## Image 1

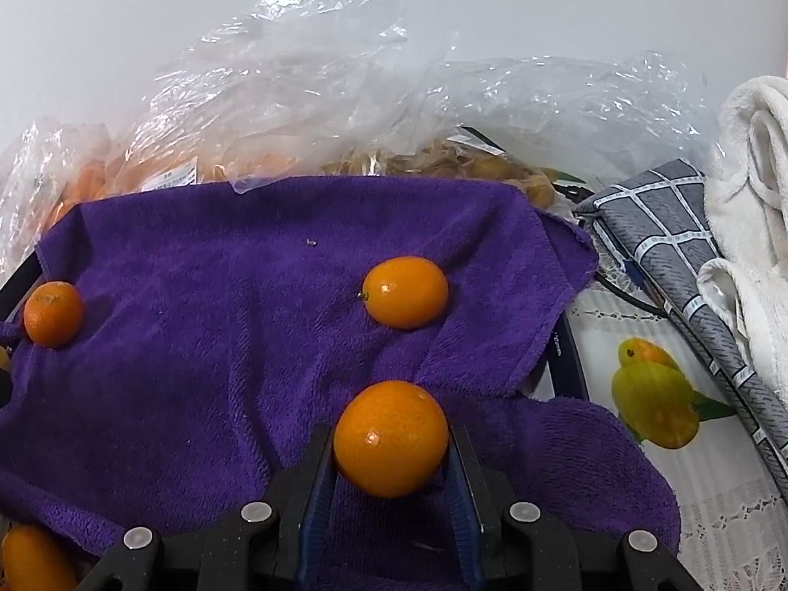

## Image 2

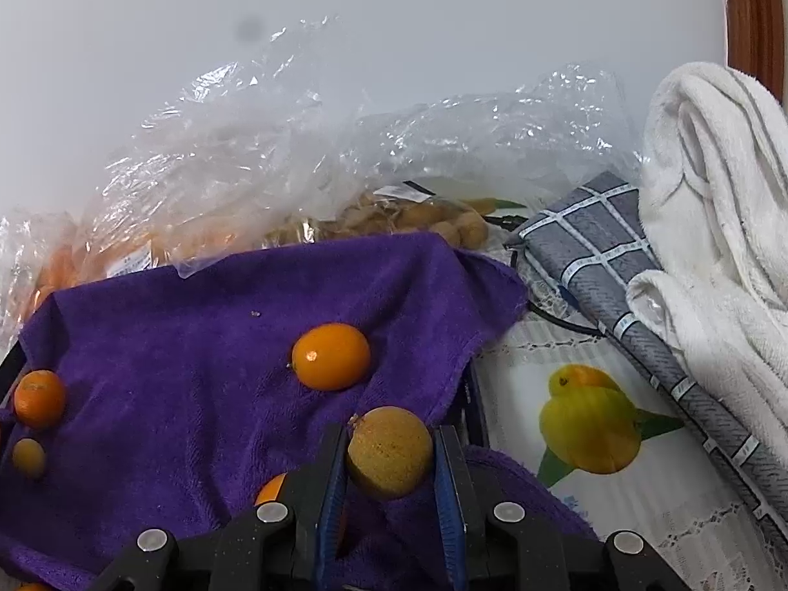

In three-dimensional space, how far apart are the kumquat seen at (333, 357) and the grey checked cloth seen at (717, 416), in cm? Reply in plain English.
Just about 17.5 cm.
